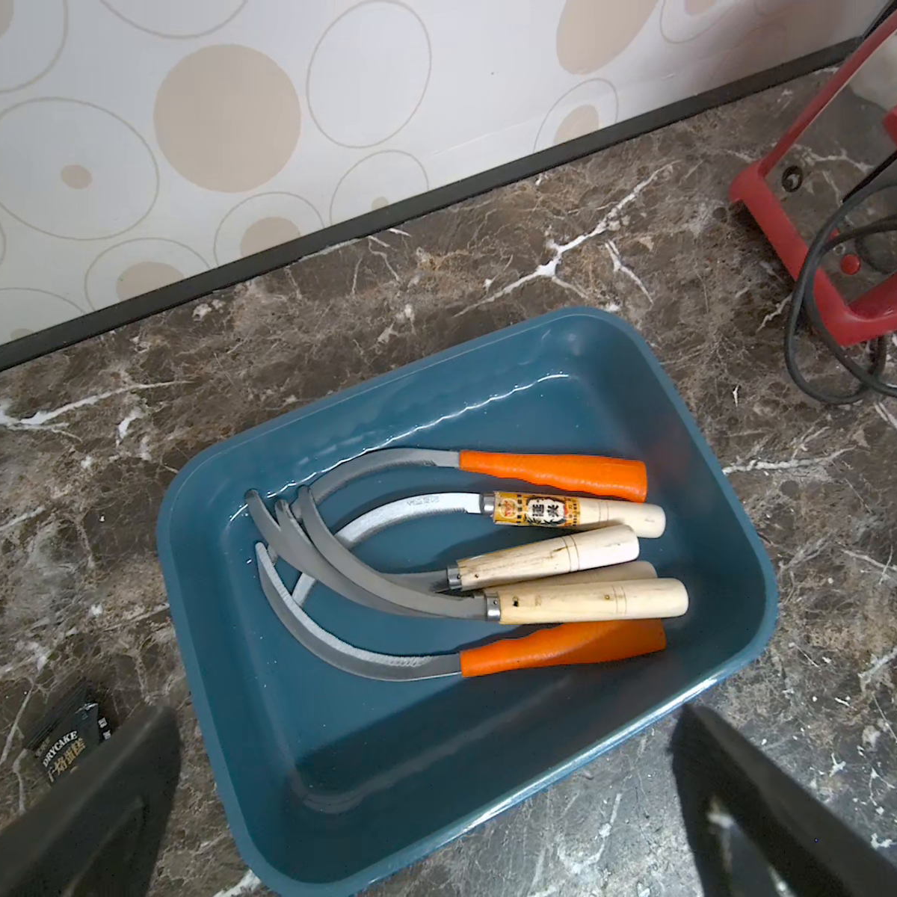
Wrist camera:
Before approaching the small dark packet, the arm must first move 22.4 centimetres left and 20.4 centimetres down.
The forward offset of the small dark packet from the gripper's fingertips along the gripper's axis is 14.4 centimetres.
